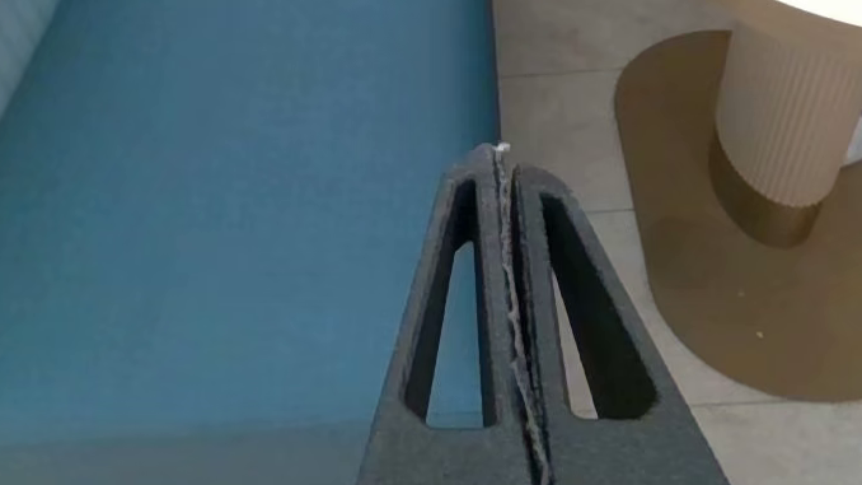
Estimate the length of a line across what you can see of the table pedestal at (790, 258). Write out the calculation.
Actual span ≈ 48.0 cm
Endpoints: (735, 34), (826, 400)
Span in pixels = √((826 - 735)² + (400 - 34)²) = 377 px
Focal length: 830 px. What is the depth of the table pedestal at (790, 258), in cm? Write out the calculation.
Distance = focal length × actual span / span in pixels = 830 × 48.0 / 377 = 105.7 cm
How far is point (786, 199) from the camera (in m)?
1.111
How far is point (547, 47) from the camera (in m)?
1.506
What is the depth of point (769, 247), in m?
1.170
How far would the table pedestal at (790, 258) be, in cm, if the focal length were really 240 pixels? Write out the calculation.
Distance = focal length × actual span / span in pixels = 240 × 48.0 / 377 = 30.6 cm
